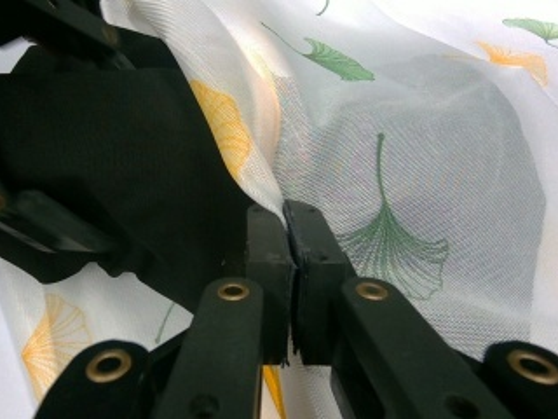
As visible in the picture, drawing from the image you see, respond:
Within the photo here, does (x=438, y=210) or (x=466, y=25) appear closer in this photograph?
(x=438, y=210)

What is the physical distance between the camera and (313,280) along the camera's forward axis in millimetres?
79

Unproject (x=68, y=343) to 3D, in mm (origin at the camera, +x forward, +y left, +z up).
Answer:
(176, 102, -65)

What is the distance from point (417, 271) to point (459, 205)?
50mm

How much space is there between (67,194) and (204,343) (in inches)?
4.50

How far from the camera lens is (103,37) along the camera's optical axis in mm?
157

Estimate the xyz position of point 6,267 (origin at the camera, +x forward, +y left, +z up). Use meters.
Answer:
(0.186, 0.143, -0.031)

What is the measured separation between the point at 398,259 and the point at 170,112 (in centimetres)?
13.4

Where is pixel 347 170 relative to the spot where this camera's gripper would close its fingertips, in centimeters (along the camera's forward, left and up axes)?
(9.9, -3.8, 2.8)

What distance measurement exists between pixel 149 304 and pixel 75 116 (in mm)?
96

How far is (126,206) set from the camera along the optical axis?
15.0cm

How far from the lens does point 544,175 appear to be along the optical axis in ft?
0.78

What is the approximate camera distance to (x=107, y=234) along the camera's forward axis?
15.6 cm

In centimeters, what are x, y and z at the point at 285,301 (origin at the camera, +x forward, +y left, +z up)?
(8.0, -0.1, -1.9)

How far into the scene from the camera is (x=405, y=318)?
6.6 cm

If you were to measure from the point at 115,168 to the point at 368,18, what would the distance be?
0.23 meters

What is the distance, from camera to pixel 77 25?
14.7 cm

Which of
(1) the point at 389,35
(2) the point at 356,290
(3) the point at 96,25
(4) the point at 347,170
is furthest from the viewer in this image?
(1) the point at 389,35

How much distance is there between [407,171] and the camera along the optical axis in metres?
0.22

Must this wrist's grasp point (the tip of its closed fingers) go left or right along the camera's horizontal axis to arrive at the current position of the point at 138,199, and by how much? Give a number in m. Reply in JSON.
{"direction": "left", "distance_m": 0.057}

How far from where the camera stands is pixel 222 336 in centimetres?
6.0

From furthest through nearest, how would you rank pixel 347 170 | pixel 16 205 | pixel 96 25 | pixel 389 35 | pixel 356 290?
1. pixel 389 35
2. pixel 347 170
3. pixel 96 25
4. pixel 16 205
5. pixel 356 290

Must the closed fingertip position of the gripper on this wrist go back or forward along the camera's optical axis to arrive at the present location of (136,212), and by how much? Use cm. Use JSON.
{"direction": "forward", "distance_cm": 3.9}

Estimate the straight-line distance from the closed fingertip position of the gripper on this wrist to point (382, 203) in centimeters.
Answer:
11.3

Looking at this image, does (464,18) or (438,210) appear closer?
(438,210)

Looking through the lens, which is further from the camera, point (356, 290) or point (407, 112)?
point (407, 112)

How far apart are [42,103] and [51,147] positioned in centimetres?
1.8
